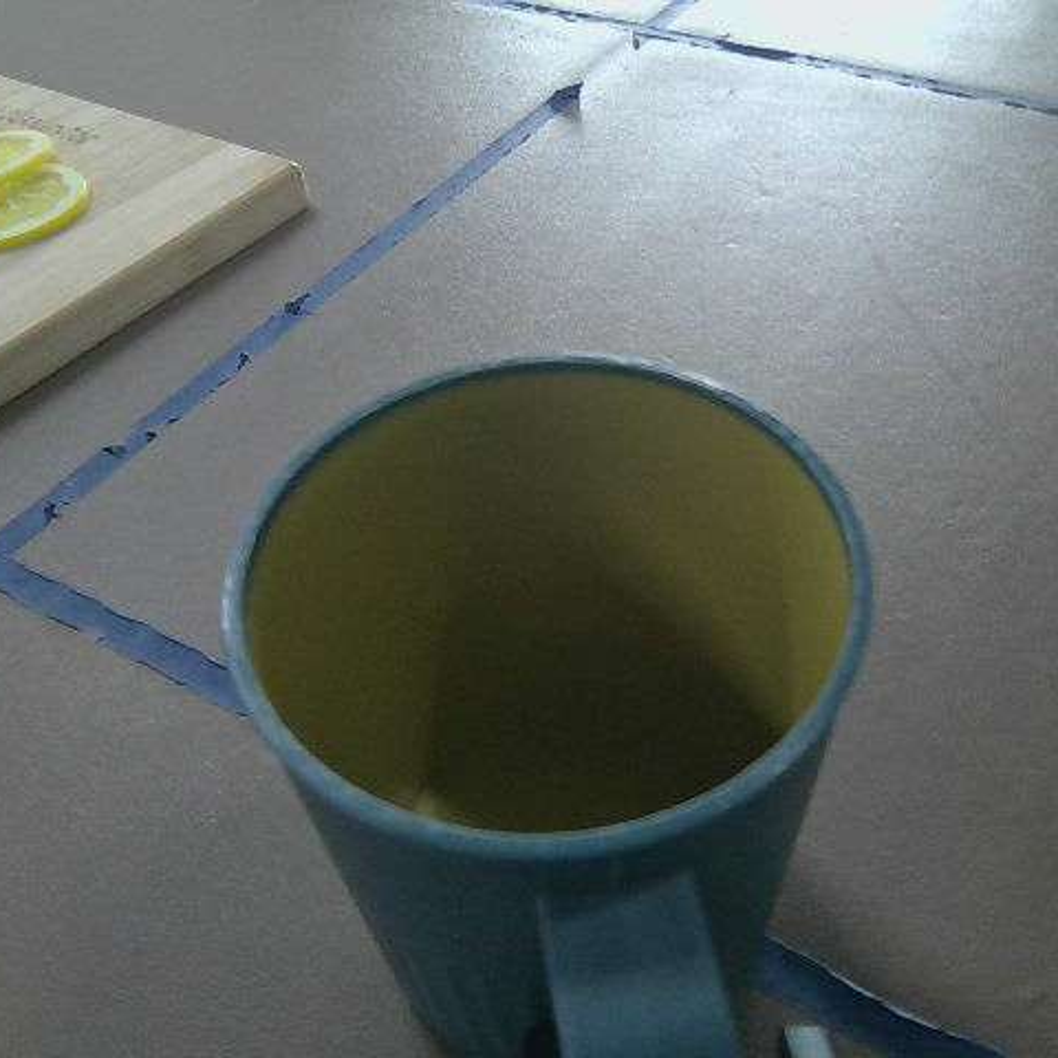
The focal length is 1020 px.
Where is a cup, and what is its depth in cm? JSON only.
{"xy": [578, 552], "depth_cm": 17.4}
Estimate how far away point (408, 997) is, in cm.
18.1
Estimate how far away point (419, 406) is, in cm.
15.0
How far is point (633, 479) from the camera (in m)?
0.163
